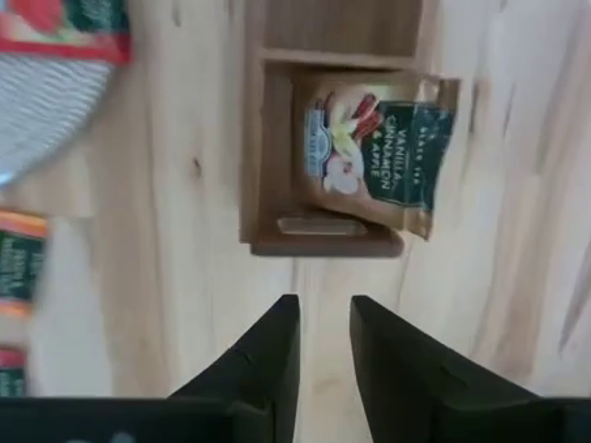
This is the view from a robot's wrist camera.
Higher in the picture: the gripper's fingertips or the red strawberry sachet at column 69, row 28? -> In the picture, the red strawberry sachet at column 69, row 28 appears higher than the gripper's fingertips.
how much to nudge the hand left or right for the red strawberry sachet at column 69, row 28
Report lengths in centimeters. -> The lateral move that lines the hand up with the red strawberry sachet at column 69, row 28 is 10.7 cm to the left.
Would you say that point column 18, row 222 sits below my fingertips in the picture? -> No.
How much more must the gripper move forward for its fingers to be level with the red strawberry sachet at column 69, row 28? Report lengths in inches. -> The axial distance from the jaws to the red strawberry sachet at column 69, row 28 is 4.5 in.
